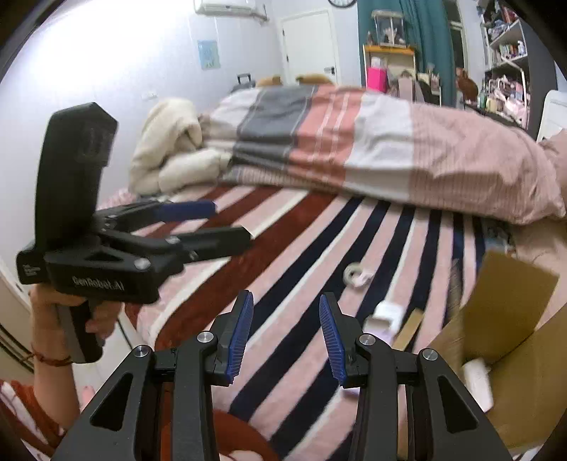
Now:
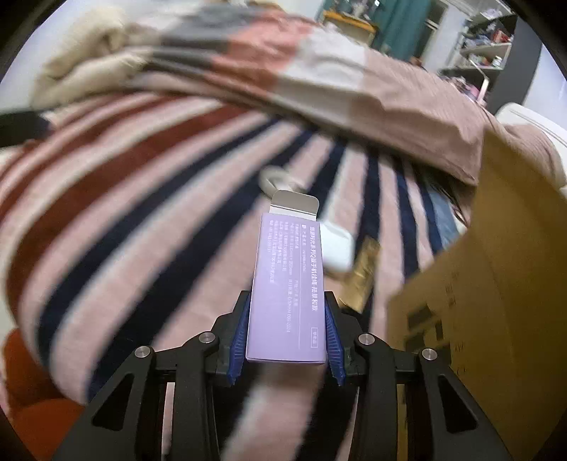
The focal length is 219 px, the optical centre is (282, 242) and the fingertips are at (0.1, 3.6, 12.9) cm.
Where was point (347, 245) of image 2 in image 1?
[397, 317]
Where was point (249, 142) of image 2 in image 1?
[335, 237]
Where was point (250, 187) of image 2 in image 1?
[338, 281]
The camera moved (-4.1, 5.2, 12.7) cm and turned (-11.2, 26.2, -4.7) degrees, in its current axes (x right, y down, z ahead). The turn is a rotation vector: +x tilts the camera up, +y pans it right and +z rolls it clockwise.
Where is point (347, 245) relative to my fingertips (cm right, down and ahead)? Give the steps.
Match in image 1: (397, 317)
Lens distortion: too large to triangulate
Estimated depth ≈ 19.0 cm
Right of the camera ≈ 5.8 cm
Down from the camera ≈ 0.3 cm
Offset = (right, down, depth) - fingertips = (5.8, 0.3, 19.0) - (0.1, 3.6, 12.9) = (5.7, -3.3, 6.1) cm
Between the fingers? no
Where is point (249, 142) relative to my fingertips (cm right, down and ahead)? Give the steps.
Match in image 1: (335, 237)
Lens distortion: too large to triangulate
Estimated depth ≈ 29.2 cm
Right of the camera ≈ -4.7 cm
Down from the camera ≈ -14.4 cm
Offset = (right, down, depth) - fingertips = (-4.7, -14.4, 29.2) - (0.1, 3.6, 12.9) = (-4.8, -18.0, 16.3) cm
Between the fingers? no
